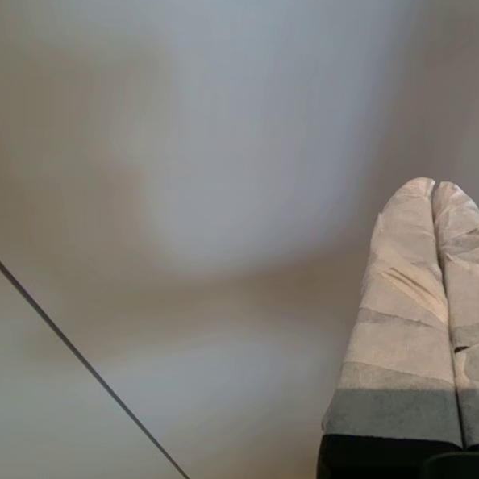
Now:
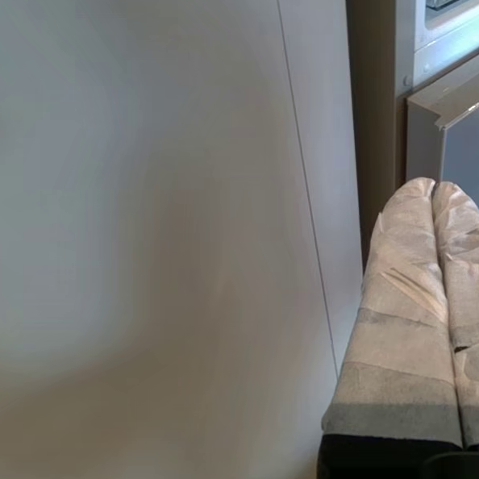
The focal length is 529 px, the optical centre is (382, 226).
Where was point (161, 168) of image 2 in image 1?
[403, 100]
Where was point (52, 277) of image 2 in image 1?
[297, 164]
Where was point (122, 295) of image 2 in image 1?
[336, 199]
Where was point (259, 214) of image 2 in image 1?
[460, 167]
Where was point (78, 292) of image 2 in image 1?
[309, 184]
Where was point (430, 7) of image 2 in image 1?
out of view
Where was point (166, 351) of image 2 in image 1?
[347, 262]
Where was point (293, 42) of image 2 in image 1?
out of view
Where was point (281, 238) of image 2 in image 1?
[469, 196]
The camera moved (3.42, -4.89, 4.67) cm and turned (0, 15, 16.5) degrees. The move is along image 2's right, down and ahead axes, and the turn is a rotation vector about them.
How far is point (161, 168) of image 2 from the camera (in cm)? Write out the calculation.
In image 1: (403, 100)
Lens distortion: small
Corrected for the turn = (403, 100) rotated by (0, -15, -16.5) degrees = (226, 115)
Parallax in x = 226 − 161 = 65 px
Pixels from centre = 226 − 382 = -156 px
Depth = (focal length × move right − pixels from centre × move ahead) ÷ parallax = (529 × 3.42 − (-156) × 4.67) ÷ 65 = (1809.18 − (-728.52)) ÷ 65 = 2537.7 ÷ 65 = 39.0 cm
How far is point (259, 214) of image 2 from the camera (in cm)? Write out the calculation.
In image 1: (460, 167)
Lens distortion: small
Corrected for the turn = (460, 167) rotated by (0, -15, -16.5) degrees = (303, 167)
Parallax in y = 167 − 214 = -47 px
Pixels from centre = 167 − 226 = -59 px
Depth = (focal length × move down − pixels from centre × move ahead) ÷ parallax = (529 × (-4.89) − (-59) × 4.67) ÷ (-47) = (-2586.81 − (-275.53)) ÷ (-47) = -2311.28 ÷ (-47) = 49.2 cm
